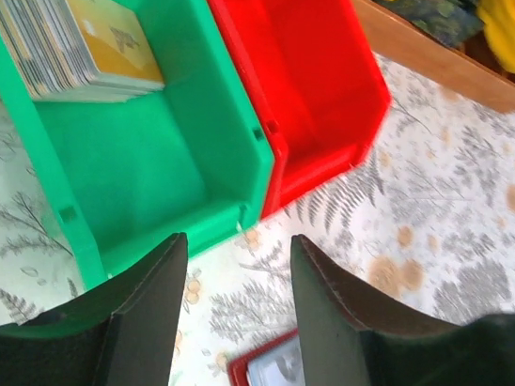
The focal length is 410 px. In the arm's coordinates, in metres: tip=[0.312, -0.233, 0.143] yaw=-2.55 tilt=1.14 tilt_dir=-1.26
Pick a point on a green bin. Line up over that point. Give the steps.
Green bin: at (155, 149)
Where the gripper would land: (133, 252)
Error right in the image ~ 0.011 m
Error up in the image ~ 0.072 m
Image right, in the arm's axes = (cos(yaw), sin(yaw)) = (cos(-2.55), sin(-2.55)) = (-0.830, -0.558)
Image up, in the arm's axes = (-sin(yaw), cos(yaw)) = (0.558, -0.830)
Move = error right * image right + error up * image up = 0.011 * (-0.830, -0.558) + 0.072 * (0.558, -0.830) = (0.031, -0.066) m
New position = tip + move = (0.312, -0.233) + (0.031, -0.066) = (0.343, -0.299) m
Distance to move = sqrt(0.031**2 + (-0.066)**2) = 0.073 m
Lined up before the move (within 0.02 m)? 0.073 >= 0.02, so no
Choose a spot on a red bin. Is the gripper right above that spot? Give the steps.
Red bin: at (296, 84)
Where the gripper would land: (133, 252)
Error right in the image ~ 0.129 m
Error up in the image ~ 0.147 m
Image right, in the arm's axes = (cos(yaw), sin(yaw)) = (cos(-2.55), sin(-2.55)) = (-0.830, -0.558)
Image up, in the arm's axes = (-sin(yaw), cos(yaw)) = (0.558, -0.830)
Move = error right * image right + error up * image up = 0.129 * (-0.830, -0.558) + 0.147 * (0.558, -0.830) = (-0.025, -0.194) m
New position = tip + move = (0.312, -0.233) + (-0.025, -0.194) = (0.287, -0.427) m
Distance to move = sqrt((-0.025)**2 + (-0.194)**2) = 0.196 m
Lined up (within 0.02 m)? 0.196 >= 0.02, so no
